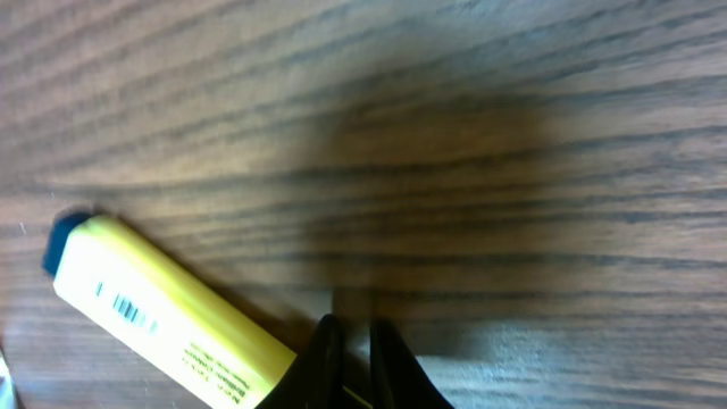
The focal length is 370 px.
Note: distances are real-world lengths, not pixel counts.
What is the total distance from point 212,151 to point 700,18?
106 millimetres

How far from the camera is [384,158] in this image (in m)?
0.086

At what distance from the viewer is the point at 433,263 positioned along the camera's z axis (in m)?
0.089

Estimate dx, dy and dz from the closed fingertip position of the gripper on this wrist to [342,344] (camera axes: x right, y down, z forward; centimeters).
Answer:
(-0.5, 0.3, 0.3)

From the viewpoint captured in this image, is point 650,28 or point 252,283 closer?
point 650,28

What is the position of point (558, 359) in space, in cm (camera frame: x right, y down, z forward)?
(4.8, 3.8, 8.8)

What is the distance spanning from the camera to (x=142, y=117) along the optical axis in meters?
0.098

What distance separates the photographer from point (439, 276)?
90 millimetres

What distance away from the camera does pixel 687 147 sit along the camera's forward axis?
0.234 ft

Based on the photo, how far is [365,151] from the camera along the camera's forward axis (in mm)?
86

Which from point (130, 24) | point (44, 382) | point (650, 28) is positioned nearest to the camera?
point (650, 28)

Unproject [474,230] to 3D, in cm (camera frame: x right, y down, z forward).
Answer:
(2.6, 0.6, 8.5)

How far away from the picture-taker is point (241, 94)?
0.295ft

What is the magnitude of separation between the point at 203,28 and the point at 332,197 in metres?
0.051

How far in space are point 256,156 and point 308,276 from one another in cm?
3.4

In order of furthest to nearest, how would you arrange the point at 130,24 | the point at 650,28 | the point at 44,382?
the point at 44,382, the point at 130,24, the point at 650,28

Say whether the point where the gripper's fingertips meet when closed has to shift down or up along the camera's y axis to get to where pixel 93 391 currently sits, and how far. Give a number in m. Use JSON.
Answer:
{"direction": "down", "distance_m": 0.033}

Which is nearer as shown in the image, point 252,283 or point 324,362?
point 324,362

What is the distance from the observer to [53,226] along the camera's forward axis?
0.372 ft

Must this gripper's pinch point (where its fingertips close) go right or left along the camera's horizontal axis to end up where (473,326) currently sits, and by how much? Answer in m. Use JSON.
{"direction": "right", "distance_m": 0.028}

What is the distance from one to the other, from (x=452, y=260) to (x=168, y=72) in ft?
0.279

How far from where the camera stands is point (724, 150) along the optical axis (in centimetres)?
7.0

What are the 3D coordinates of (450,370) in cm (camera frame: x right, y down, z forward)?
(2.3, 4.4, 9.5)

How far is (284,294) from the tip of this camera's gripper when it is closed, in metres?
0.024

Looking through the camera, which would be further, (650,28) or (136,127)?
(136,127)

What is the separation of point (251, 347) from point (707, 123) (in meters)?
0.113

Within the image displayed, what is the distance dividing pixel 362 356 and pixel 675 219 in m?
0.079
